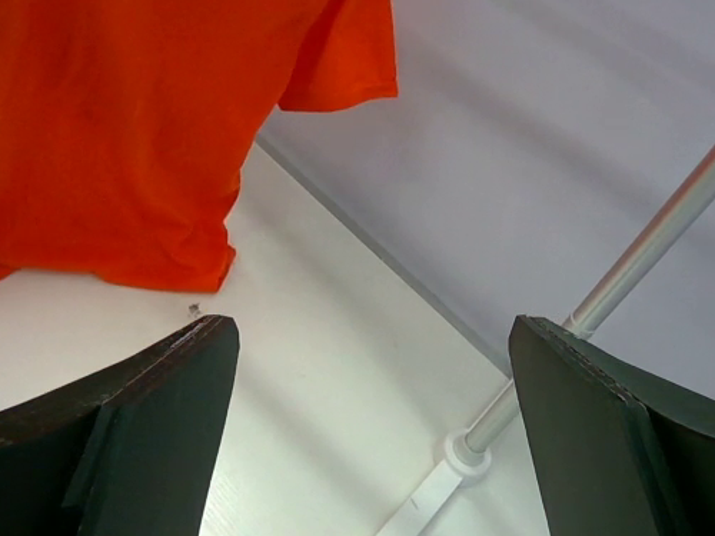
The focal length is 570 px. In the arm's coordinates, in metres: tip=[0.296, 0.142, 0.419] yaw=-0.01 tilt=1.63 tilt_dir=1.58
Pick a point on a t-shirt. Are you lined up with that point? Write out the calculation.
T-shirt: at (110, 52)
Where the gripper would land if lowered straight down: below the image
Error right in the image ≈ -0.168 m
Error up in the image ≈ 0.339 m
Image right, in the arm's axes = (cos(yaw), sin(yaw)) = (cos(-0.01), sin(-0.01)) = (1.000, -0.010)
Image up, in the arm's axes = (-sin(yaw), cos(yaw)) = (0.010, 1.000)
Move = error right · image right + error up · image up = -0.168 · (1.000, -0.010) + 0.339 · (0.010, 1.000) = (-0.165, 0.341) m
Goal = tip + move = (0.296, 0.142) + (-0.165, 0.341) = (0.131, 0.483) m
Length of the move = √((-0.165)² + 0.341²) = 0.379 m
Lined up (within 0.02 m)? 0.379 ≥ 0.02, so no
